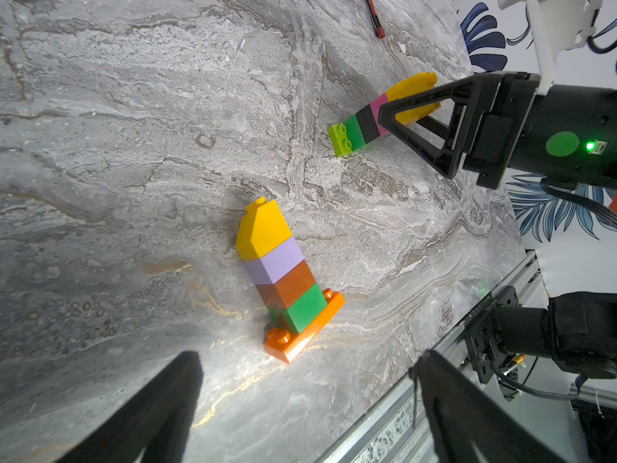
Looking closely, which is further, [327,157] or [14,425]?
[327,157]

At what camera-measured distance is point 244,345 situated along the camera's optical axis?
19.3 centimetres

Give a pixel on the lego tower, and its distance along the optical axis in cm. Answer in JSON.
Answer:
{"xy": [282, 276], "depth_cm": 18.6}

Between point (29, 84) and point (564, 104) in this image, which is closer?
point (29, 84)

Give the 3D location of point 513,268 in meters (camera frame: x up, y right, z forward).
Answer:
(-0.066, 0.401, 0.505)

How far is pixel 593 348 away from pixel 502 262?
0.188 m

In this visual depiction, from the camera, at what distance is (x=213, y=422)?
17.5 cm

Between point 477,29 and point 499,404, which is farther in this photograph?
point 477,29

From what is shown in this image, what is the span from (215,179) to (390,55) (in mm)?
328

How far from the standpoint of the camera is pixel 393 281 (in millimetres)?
297

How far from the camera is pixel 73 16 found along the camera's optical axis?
158mm

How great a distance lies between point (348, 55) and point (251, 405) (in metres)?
0.351

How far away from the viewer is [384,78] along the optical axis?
0.347 metres

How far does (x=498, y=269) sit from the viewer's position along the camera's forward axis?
0.467 metres

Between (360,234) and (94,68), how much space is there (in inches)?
9.65

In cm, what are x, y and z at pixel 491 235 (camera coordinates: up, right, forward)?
(-0.7, 33.6, 47.1)

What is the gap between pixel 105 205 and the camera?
0.513 ft

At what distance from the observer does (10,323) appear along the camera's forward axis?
0.426 feet
